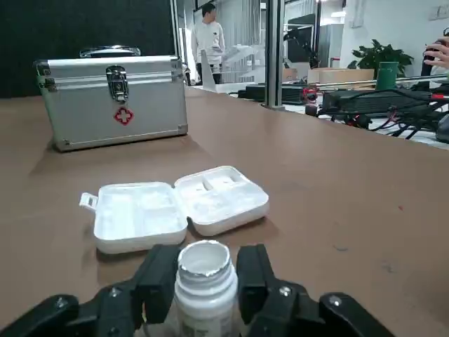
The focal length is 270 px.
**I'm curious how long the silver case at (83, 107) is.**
about 24.2 cm

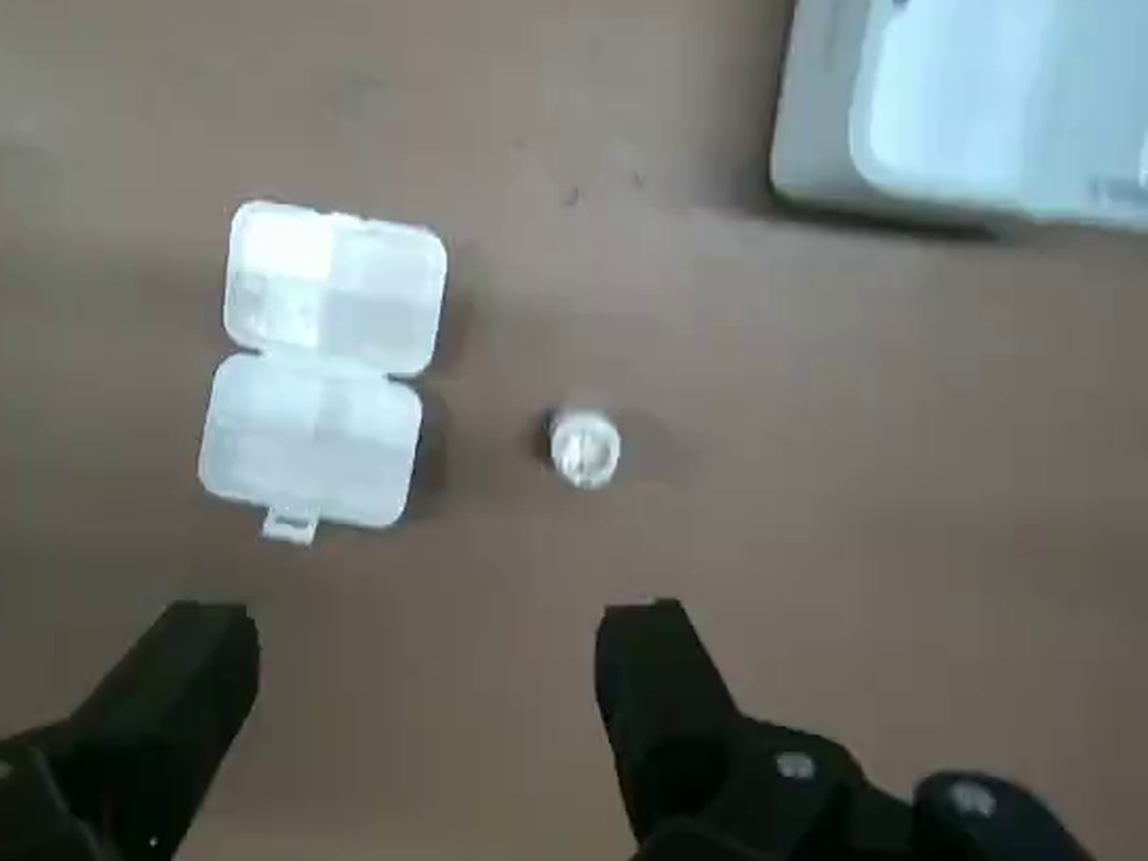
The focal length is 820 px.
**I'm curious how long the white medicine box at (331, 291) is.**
about 16.6 cm

